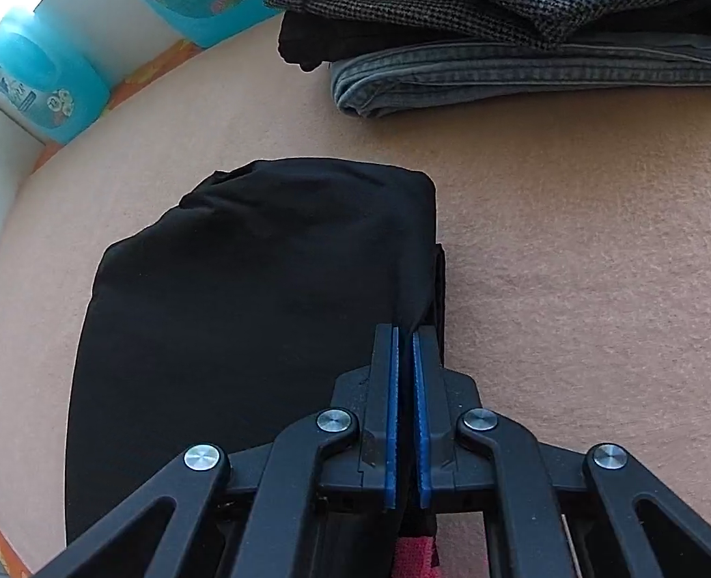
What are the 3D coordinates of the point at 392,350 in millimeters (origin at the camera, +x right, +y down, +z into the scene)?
(9, 16, 109)

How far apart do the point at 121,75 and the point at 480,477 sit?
601 mm

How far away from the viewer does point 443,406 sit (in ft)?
0.281

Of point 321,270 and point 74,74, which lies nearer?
point 321,270

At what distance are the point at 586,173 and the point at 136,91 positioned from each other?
502mm

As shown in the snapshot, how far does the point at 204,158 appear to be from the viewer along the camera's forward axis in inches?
10.72

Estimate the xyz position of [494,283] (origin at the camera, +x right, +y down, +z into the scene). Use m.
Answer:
(0.051, -0.001, 0.150)

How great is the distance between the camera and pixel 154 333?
0.176 meters

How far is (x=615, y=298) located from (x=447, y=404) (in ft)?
0.271

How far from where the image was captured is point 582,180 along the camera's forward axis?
146 mm

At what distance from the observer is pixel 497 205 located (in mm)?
160

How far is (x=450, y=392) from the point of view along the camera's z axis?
93 mm

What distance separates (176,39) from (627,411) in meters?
0.561

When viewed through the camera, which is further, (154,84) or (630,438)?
(154,84)

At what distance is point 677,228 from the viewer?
0.398 feet

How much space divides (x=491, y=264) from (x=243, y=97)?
0.231 meters

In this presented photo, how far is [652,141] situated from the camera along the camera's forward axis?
13.6cm

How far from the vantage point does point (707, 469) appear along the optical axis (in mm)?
91

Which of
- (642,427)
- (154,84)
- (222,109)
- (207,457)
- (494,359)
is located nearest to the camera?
(207,457)

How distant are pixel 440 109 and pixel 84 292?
0.971ft

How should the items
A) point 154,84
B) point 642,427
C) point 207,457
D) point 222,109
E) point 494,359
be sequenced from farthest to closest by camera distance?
point 154,84, point 222,109, point 494,359, point 642,427, point 207,457

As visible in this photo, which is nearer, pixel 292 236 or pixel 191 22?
pixel 292 236

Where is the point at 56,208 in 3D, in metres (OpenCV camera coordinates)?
(-0.367, -0.081, 0.410)
